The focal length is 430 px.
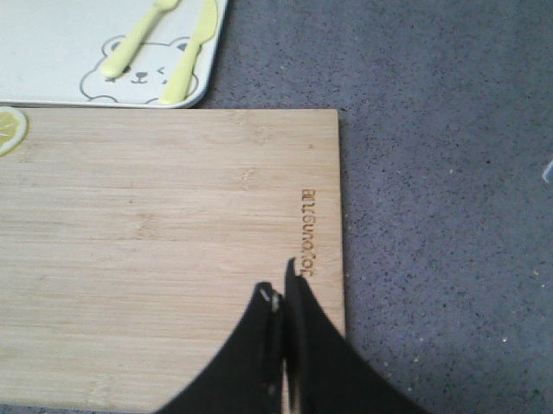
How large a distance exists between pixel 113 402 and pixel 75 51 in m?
0.35

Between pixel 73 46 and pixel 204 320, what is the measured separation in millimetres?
337

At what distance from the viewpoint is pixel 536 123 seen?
0.36 m

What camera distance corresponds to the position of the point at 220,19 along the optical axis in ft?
1.45

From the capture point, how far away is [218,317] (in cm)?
27.3

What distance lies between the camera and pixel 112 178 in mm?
335

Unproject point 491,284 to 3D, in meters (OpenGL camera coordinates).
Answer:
(0.145, -0.052, -0.291)

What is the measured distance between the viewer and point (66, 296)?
0.940 ft

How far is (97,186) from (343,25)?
0.29 meters

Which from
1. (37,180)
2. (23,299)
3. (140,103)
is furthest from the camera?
(140,103)

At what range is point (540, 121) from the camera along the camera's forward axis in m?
0.36

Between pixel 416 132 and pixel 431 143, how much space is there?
0.02 metres

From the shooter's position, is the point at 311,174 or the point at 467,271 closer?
the point at 467,271

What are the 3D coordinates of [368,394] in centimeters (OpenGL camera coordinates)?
(1.4, -2.8, -6.6)

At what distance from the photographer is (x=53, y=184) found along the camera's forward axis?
335 millimetres

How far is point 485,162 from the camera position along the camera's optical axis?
0.34m

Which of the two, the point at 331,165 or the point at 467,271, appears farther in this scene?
the point at 331,165

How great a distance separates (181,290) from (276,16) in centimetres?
32.1

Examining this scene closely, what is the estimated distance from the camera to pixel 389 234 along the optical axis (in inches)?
12.40

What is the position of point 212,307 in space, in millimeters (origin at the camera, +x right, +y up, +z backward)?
(-41, -65, -277)

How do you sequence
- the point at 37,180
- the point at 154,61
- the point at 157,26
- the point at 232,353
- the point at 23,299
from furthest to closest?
the point at 157,26 → the point at 154,61 → the point at 37,180 → the point at 23,299 → the point at 232,353

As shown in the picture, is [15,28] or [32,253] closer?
[32,253]

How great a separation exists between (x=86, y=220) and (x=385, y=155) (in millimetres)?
240
